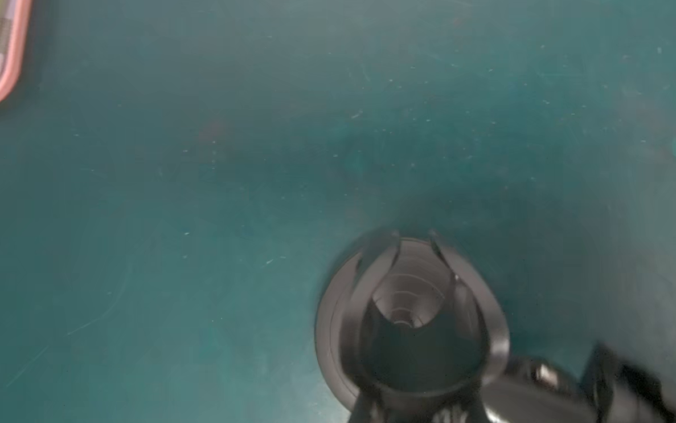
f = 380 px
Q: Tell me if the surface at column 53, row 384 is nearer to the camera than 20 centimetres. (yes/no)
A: no
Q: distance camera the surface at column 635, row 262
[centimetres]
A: ~23.4 centimetres
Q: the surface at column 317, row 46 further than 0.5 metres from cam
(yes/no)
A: no
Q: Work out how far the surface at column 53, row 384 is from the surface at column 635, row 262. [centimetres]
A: ~40.1 centimetres
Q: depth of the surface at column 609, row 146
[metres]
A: ~0.242 metres
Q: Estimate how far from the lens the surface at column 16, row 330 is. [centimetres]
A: ~30.9 centimetres
